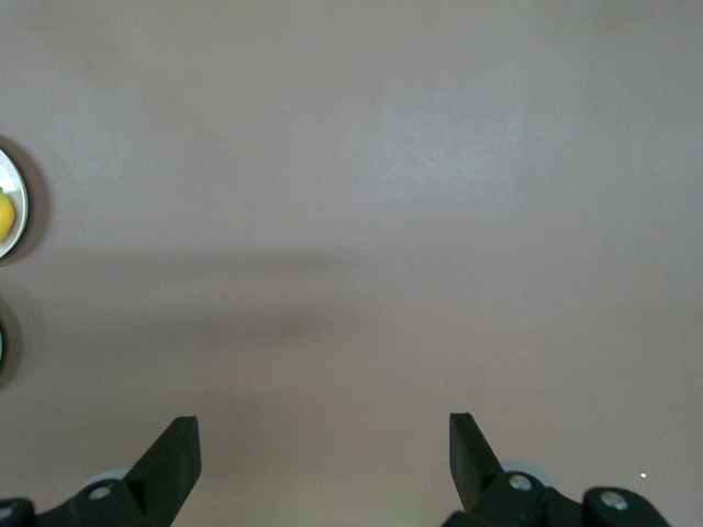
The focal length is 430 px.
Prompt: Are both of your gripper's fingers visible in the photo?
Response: Yes, both gripper fingers can be seen.

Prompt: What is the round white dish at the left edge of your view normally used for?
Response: Holding or serving food.

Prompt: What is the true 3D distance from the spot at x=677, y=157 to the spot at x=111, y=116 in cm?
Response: 79.4

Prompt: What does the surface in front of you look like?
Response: It is a plain, smooth, greyish-beige surface that is mostly empty.

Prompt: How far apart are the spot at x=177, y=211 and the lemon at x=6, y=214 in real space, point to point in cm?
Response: 23.1

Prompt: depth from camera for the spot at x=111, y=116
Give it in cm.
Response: 59.5

